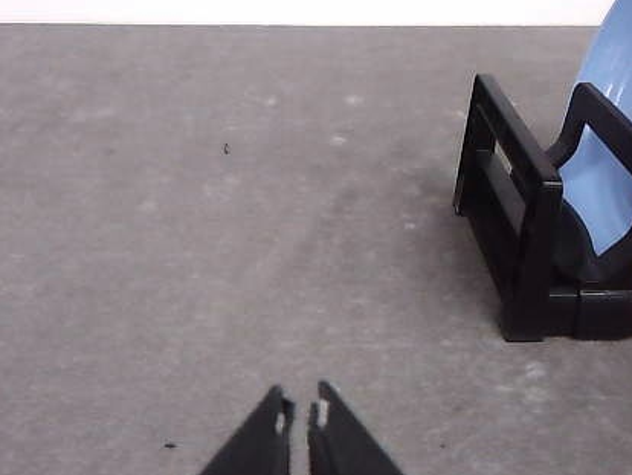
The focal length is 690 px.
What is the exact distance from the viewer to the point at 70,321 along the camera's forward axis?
0.312 meters

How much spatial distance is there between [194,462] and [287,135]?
28.1cm

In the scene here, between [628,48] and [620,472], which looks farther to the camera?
[628,48]

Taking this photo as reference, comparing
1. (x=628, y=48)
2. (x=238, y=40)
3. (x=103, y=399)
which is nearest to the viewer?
(x=103, y=399)

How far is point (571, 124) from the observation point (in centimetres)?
37.1

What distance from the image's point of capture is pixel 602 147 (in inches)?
14.12

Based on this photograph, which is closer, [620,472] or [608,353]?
[620,472]

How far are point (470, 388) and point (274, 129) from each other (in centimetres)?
26.6

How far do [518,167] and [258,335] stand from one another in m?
0.134

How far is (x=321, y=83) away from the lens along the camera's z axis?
0.570 meters

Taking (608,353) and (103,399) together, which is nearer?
(103,399)

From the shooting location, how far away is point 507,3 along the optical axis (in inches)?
27.12

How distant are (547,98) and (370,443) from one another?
0.499 metres

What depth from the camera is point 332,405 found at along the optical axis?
0.370 feet

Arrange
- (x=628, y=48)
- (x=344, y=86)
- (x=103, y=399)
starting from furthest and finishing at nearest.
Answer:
(x=344, y=86), (x=628, y=48), (x=103, y=399)

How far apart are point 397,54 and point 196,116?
218 millimetres

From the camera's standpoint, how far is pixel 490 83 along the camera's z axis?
0.359 m

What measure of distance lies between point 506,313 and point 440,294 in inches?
1.40

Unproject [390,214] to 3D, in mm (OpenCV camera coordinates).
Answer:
(42, -13, 397)

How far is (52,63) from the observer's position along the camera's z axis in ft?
1.955

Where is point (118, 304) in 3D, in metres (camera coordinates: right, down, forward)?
(-0.092, 0.031, 0.323)

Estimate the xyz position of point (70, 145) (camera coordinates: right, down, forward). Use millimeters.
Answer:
(-164, -61, 462)

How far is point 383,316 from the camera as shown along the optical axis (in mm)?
320
